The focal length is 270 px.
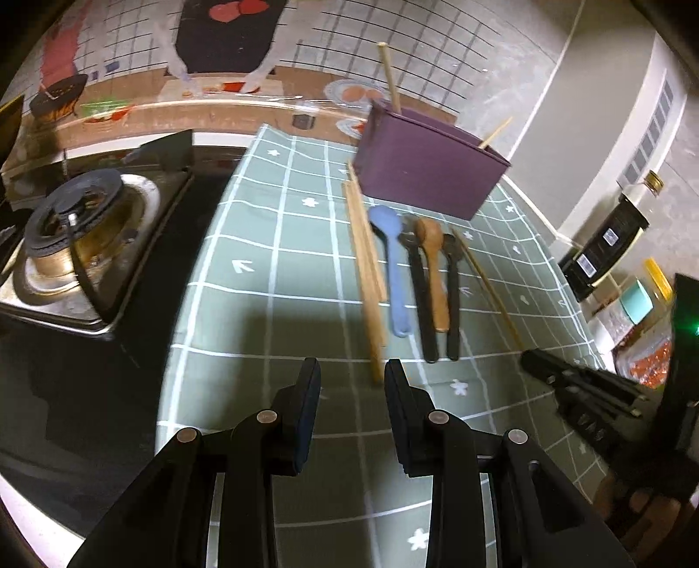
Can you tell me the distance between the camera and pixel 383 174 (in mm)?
279

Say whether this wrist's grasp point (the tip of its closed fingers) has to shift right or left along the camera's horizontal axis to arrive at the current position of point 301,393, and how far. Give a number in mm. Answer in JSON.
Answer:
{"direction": "left", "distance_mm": 18}

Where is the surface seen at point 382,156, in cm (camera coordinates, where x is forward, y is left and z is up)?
(26.0, -3.4, 14.9)

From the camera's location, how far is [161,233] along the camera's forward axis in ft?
0.57

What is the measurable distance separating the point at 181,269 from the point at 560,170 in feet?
1.74

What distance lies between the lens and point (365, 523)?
10.1 cm

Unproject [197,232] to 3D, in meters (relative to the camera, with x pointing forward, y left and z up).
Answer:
(0.188, 0.124, 0.051)

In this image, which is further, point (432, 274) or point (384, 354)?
point (432, 274)

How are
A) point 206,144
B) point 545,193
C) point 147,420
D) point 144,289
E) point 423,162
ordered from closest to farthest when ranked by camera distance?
point 147,420 → point 144,289 → point 423,162 → point 206,144 → point 545,193

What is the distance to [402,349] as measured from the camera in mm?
180

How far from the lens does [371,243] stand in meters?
0.23

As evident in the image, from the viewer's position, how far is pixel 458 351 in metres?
0.19

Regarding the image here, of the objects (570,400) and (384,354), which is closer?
(570,400)

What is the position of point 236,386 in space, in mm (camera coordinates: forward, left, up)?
(130, 62, -49)

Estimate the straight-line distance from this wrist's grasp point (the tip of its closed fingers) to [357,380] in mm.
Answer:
29

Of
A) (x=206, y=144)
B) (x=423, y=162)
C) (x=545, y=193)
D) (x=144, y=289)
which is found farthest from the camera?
(x=545, y=193)

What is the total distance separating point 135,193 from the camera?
0.19 m

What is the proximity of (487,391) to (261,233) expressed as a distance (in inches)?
8.55

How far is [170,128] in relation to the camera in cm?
29.5

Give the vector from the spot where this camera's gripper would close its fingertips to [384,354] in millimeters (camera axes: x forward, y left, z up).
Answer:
(43, -22, -4)

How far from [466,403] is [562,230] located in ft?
1.18

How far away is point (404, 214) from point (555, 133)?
0.35m

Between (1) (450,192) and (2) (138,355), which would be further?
(1) (450,192)

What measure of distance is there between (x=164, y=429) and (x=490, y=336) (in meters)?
0.25

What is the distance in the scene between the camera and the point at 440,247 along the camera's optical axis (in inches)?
10.40

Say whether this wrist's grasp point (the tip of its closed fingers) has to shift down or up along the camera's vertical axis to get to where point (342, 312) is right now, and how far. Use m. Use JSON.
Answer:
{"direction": "up", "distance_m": 0.023}

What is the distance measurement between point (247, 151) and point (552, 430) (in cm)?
43.7
